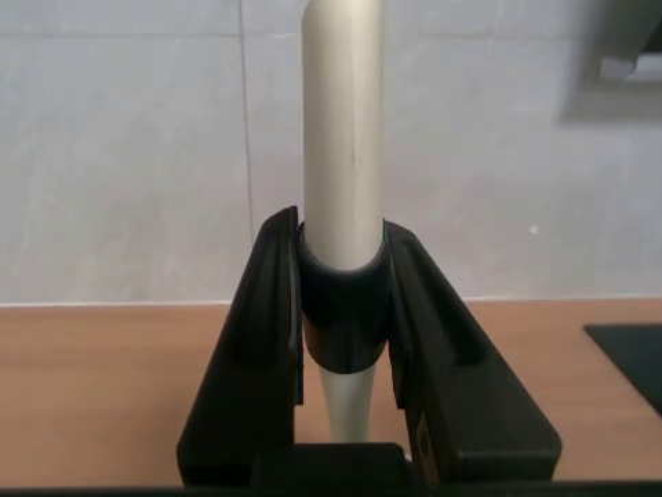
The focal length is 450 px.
need distance the point at (126, 406) to the point at (157, 373)
A: 17 mm
B: 61 mm
C: 26 mm
D: 39 mm
Answer:
B
How far back from the lens is the point at (417, 155)?
A: 1350 mm
B: 673 mm
Answer:
B
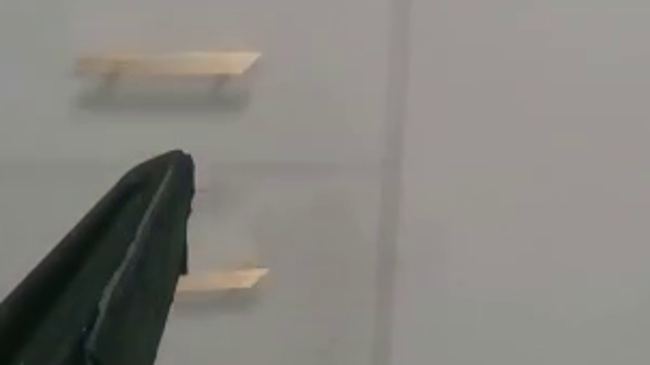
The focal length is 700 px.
need distance the point at (481, 323) to the point at (331, 125)
A: 351 mm
B: 501 mm
Answer:
A
How far back from the lens is the point at (571, 157)?
A: 783 mm
B: 1106 mm
C: 553 mm
Answer:
A
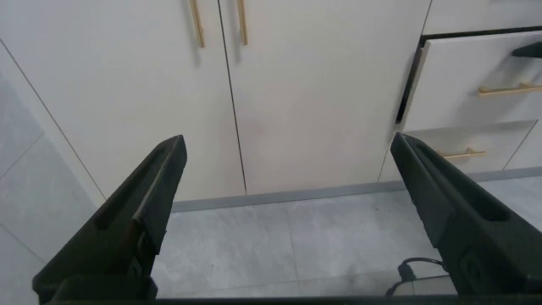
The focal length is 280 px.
need distance the point at (508, 20) to the point at (523, 185)
A: 301 mm
B: 697 mm
C: 458 mm
Answer:
B
How far back from the lens is the point at (85, 68)?
A: 1324 mm
B: 851 mm
C: 547 mm
D: 352 mm
Answer:
C
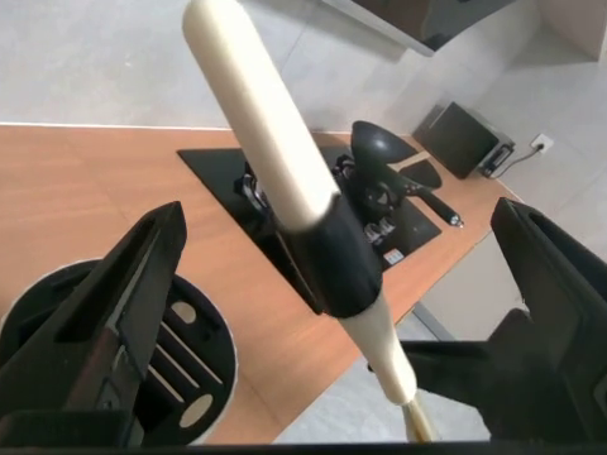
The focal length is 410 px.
need distance the point at (25, 151) to the point at (524, 25)
A: 872 mm
B: 1677 mm
Answer:
B
How far back from the lens is the point at (578, 228)?
A: 2689 mm
B: 4286 mm
C: 1687 mm
Answer:
C
